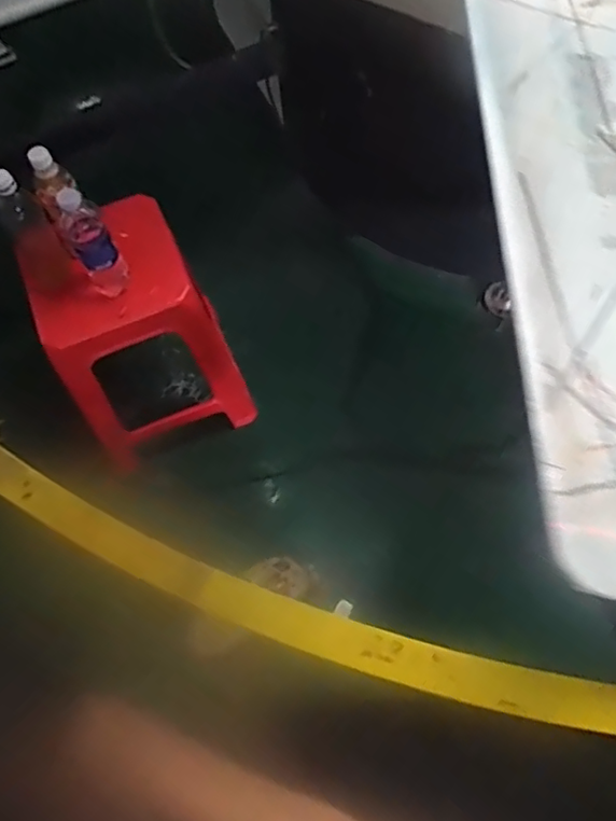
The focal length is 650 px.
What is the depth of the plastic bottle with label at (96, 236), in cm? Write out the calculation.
Opposite edges: (61, 190), (119, 294)
True size ≈ 18.7 cm
Apparent size = √((119 - 61)² + (294 - 190)²) = 119 px
Distance = focal length × true size / apparent size = 650 × 18.7 / 119 = 102.1 cm
